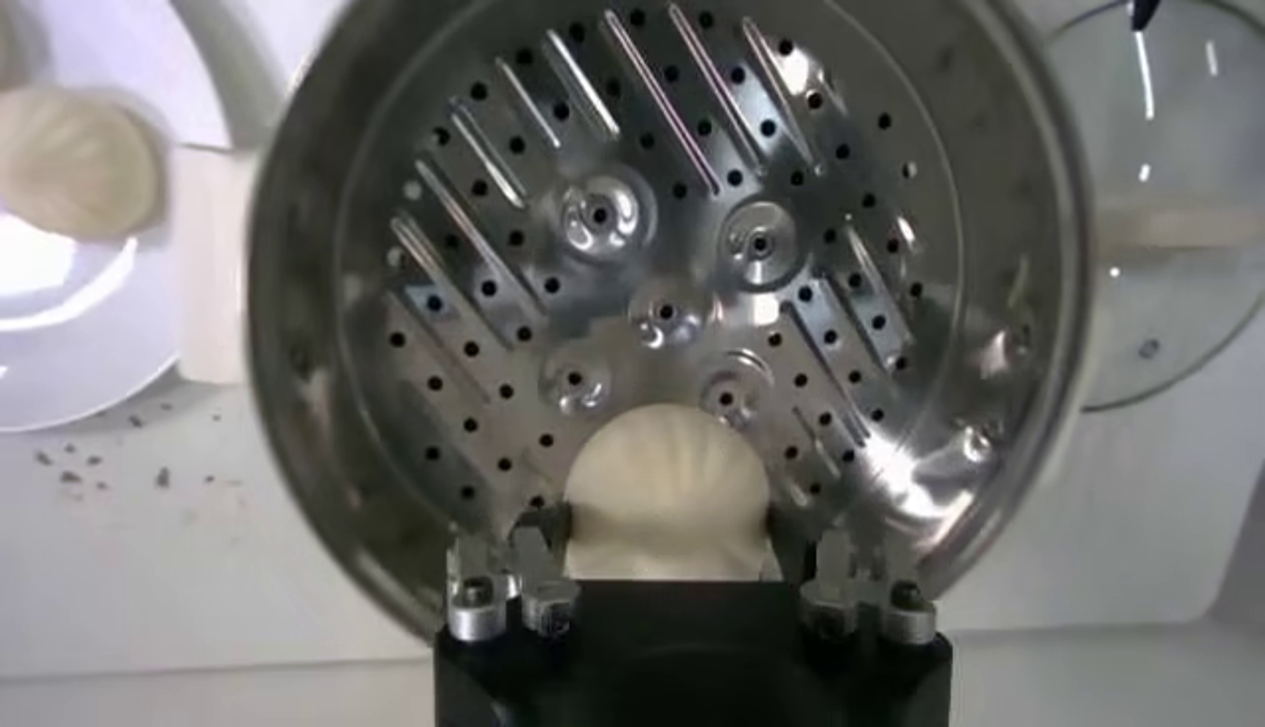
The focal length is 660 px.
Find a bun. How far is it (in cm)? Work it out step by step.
Pixel: (665, 494)
Edges: (566, 491), (769, 491)
Size in the image = 769 - 566 = 203 px
Physical size ≈ 7.4 cm
Depth = focal length · physical size / size in the image = 660 · 7.4 / 203 = 24.1 cm
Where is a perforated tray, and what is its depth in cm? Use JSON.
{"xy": [663, 297], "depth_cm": 29.6}
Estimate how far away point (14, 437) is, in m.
0.414
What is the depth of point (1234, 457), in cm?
53.8
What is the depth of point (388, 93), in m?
0.244
